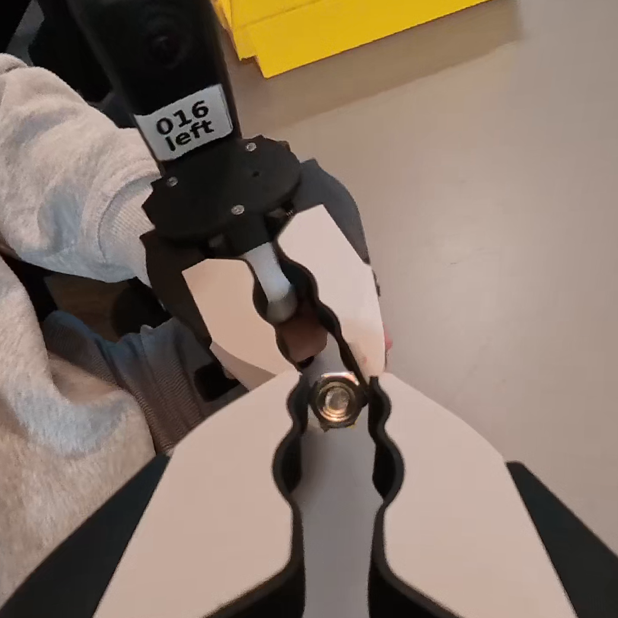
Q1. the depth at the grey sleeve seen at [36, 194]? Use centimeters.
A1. 35

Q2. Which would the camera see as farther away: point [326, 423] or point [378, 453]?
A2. point [326, 423]

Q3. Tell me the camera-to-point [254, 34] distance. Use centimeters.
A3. 48

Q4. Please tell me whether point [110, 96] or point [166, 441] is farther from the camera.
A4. point [110, 96]

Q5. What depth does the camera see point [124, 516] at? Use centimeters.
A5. 8

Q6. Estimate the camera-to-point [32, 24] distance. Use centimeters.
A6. 113

